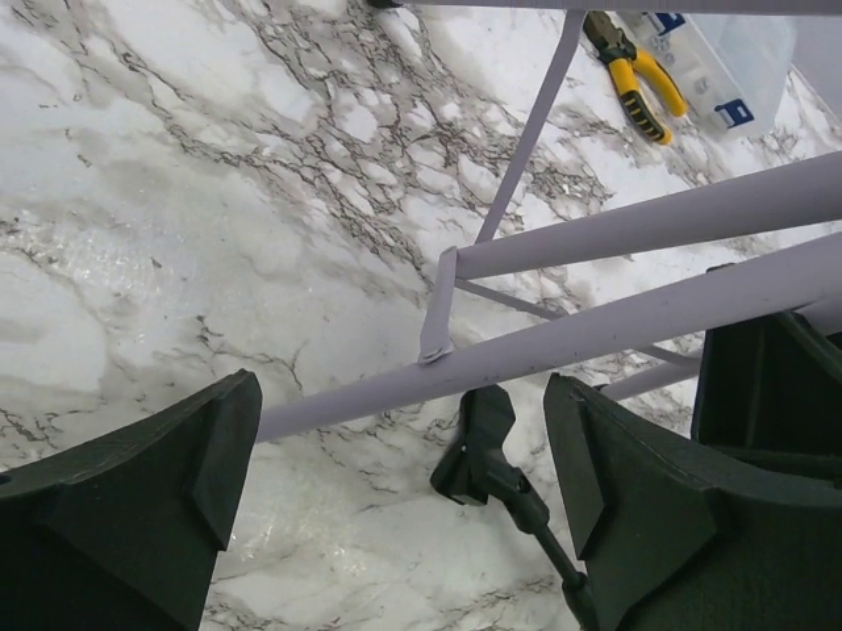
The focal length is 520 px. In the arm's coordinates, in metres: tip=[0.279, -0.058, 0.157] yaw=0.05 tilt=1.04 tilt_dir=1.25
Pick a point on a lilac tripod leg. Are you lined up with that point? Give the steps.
Lilac tripod leg: pixel (475, 367)
Spot straight below the gripper: (355, 381)
Offset right in the image ≈ 0.026 m
Offset up in the image ≈ 0.006 m
Image right, in the arm's axes = (cos(yaw), sin(yaw)) = (cos(0.05), sin(0.05)) = (0.999, 0.050)
Image up, in the arm's axes = (-sin(yaw), cos(yaw)) = (-0.050, 0.999)
Move = offset right * image right + offset up * image up = 0.026 * (0.999, 0.050) + 0.006 * (-0.050, 0.999) = (0.026, 0.007) m
New position = tip + move = (0.279, -0.058) + (0.026, 0.007) = (0.305, -0.051) m
Distance to move = sqrt(0.026^2 + 0.007^2) = 0.027 m
Lined up (within 0.02 m)? 0.027 >= 0.02, so no
